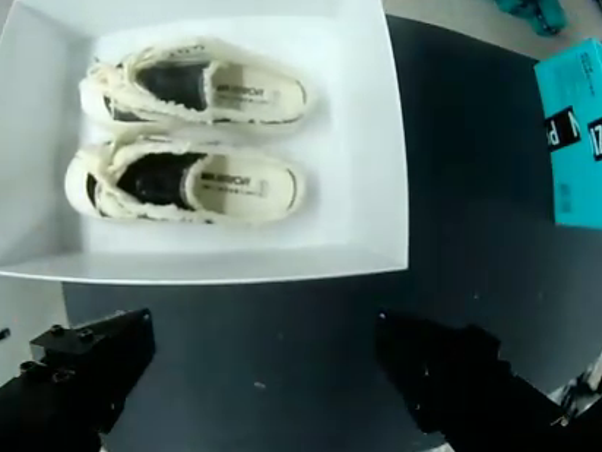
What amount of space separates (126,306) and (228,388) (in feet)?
0.546

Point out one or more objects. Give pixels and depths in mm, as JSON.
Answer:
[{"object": "white box", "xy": [371, 141], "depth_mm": 274}]

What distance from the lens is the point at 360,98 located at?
291mm

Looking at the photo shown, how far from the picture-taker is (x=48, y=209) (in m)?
0.272

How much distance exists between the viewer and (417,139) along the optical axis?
1.191 ft

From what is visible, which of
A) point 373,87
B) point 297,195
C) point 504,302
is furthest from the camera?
point 504,302

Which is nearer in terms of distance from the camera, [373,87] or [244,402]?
[373,87]

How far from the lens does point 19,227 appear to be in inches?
8.67

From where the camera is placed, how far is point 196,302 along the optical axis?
1.112ft

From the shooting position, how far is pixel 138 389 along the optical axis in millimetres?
337

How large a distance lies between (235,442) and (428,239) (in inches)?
15.23

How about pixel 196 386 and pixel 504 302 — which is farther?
pixel 504 302

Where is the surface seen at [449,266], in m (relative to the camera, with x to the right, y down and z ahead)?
(0.200, 0.056, 0.381)

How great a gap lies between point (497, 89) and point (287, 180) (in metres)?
0.373

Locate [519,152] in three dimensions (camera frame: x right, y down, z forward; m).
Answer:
(0.350, -0.106, 0.389)

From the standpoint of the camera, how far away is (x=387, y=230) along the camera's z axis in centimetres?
25.3

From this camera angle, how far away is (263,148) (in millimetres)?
332

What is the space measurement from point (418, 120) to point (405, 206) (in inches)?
7.87
